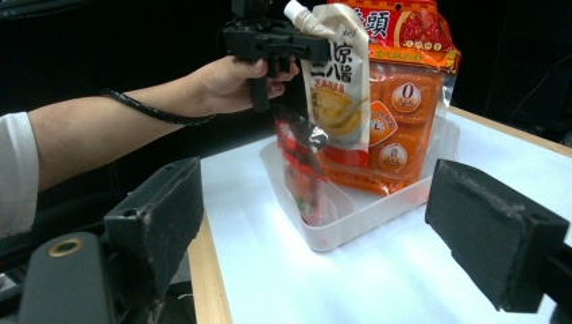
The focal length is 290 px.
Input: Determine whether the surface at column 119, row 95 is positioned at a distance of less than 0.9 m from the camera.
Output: yep
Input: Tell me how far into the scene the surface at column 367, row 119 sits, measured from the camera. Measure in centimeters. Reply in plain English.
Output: Relative to the camera, the surface at column 367, row 119 sits at a depth of 29.9 cm.
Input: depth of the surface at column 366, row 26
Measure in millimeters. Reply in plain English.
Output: The camera is separated from the surface at column 366, row 26 by 396 mm.
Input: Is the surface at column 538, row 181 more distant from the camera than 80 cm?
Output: nope
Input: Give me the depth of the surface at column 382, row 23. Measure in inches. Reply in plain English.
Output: The distance between the lens and the surface at column 382, row 23 is 15.4 in.
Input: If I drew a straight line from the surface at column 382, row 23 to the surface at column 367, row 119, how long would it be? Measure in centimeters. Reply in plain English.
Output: distance from the surface at column 382, row 23 to the surface at column 367, row 119 is roughly 17.4 cm
